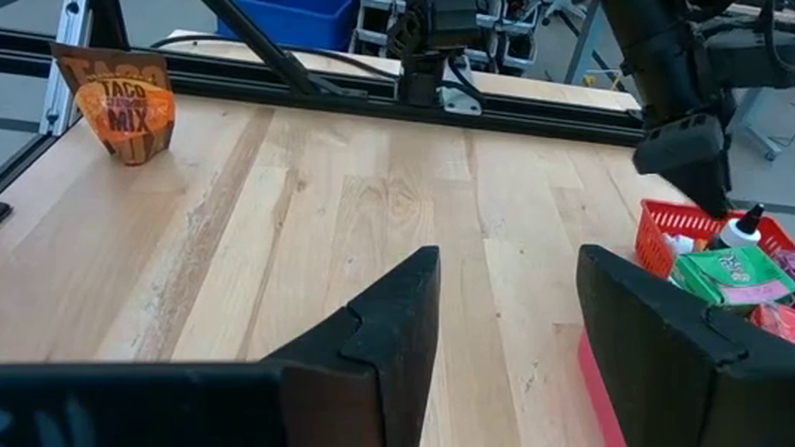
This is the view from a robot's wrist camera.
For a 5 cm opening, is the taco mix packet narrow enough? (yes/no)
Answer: no
